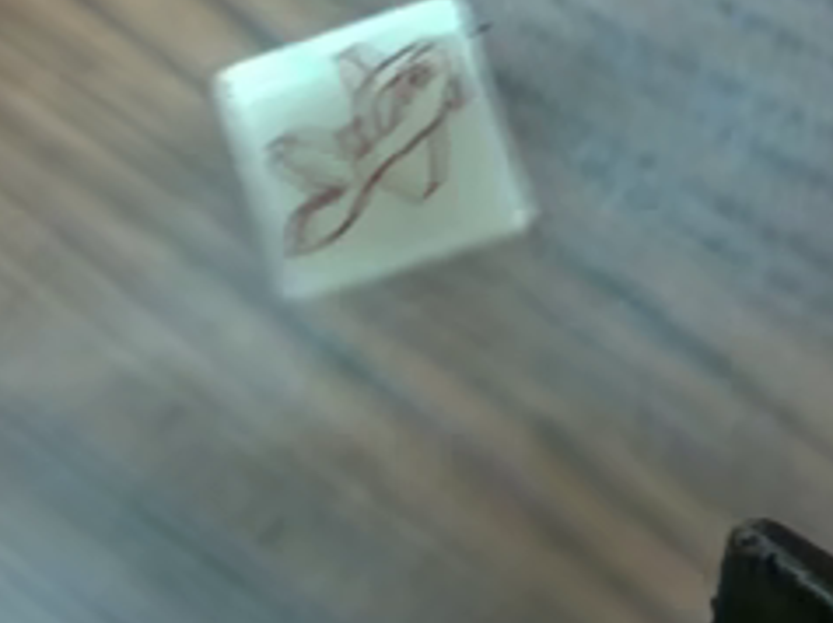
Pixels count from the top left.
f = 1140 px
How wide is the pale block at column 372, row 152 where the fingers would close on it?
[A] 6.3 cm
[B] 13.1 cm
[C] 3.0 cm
C
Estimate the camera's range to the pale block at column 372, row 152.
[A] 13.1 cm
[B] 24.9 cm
A
